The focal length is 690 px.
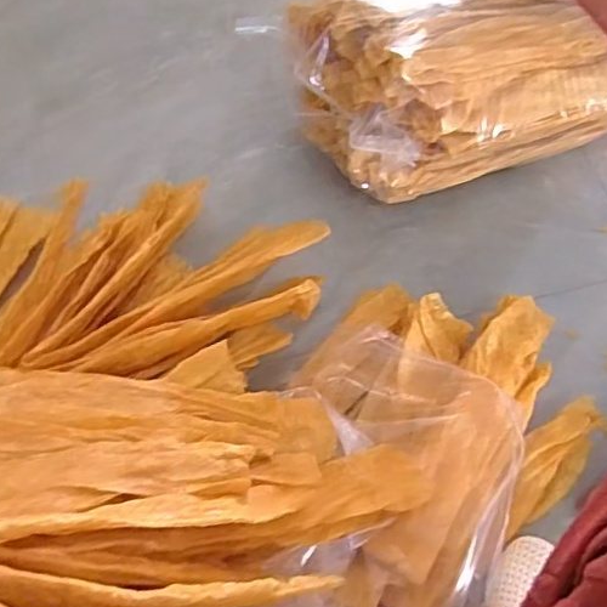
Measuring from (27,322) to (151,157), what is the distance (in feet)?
1.039

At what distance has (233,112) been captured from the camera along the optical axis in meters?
1.007

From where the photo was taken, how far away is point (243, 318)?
773 millimetres

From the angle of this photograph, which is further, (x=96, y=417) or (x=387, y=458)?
(x=387, y=458)

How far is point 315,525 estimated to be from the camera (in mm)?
649

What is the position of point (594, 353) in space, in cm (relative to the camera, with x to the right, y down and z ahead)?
(37.2, 6.4, 87.2)

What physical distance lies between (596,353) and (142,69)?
768 millimetres

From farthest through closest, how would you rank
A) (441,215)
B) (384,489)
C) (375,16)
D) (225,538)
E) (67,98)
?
(67,98), (441,215), (375,16), (384,489), (225,538)

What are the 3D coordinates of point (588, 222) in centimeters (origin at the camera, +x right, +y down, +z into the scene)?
(40.8, -11.6, 96.7)

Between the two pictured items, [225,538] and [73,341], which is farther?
[73,341]

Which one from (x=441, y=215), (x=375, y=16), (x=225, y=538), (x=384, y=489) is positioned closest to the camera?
(x=225, y=538)

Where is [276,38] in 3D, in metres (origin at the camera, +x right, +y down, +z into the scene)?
(-0.037, -0.362, 0.923)

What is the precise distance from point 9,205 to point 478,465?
25.95 inches

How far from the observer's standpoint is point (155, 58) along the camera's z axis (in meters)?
1.051

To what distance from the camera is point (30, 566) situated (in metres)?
0.471

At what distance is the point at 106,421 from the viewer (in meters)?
0.643

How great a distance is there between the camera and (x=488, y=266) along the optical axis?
36.57 inches

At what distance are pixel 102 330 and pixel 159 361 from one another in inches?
2.66

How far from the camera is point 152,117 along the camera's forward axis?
3.302 ft

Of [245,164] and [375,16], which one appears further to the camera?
[245,164]

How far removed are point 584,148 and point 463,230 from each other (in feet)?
0.807

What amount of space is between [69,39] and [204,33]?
0.689 ft

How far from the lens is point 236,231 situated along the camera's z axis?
3.132 ft
